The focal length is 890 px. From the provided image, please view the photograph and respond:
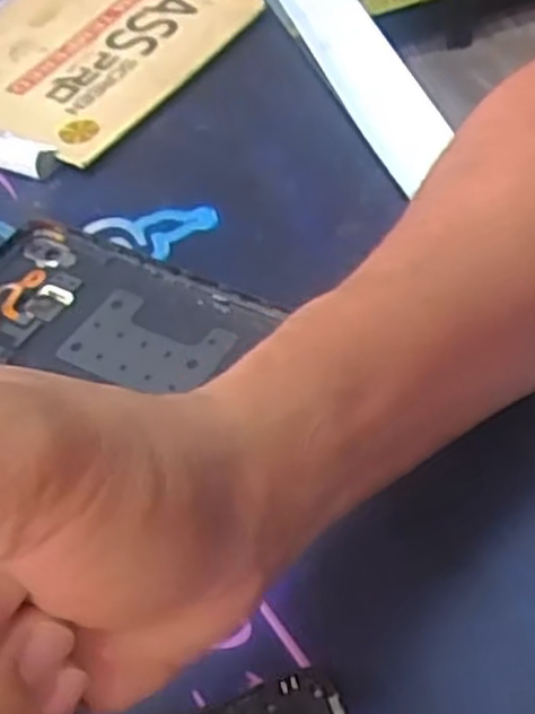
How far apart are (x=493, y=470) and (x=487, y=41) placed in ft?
7.813

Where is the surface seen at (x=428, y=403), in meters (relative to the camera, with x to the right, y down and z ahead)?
(0.046, 0.014, 0.251)

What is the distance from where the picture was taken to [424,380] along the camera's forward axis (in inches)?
9.76

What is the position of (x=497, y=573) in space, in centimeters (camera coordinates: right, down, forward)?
(7.4, 7.0, 27.5)

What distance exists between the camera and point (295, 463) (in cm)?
21.9

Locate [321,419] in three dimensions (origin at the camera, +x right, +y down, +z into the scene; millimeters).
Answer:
(14, 16, 227)

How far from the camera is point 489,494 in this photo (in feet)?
0.958

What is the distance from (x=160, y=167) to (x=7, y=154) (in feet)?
0.252

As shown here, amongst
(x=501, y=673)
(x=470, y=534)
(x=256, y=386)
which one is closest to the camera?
(x=256, y=386)

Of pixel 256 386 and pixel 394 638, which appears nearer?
pixel 256 386

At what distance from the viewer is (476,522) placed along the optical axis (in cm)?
28.7

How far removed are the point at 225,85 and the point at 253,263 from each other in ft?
0.463

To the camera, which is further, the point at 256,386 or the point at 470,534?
the point at 470,534

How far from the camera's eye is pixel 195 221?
0.416 meters

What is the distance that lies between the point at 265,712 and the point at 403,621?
0.165ft

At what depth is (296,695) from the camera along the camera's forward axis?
0.254m

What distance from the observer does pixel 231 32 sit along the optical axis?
20.05 inches

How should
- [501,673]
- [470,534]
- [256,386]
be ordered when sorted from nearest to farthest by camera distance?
[256,386] → [501,673] → [470,534]

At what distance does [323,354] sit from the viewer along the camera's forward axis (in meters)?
0.239

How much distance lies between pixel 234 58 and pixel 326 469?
33.1 cm

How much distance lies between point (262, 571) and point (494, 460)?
0.116 meters

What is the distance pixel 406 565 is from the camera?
281 mm

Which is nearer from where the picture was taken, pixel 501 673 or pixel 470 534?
pixel 501 673
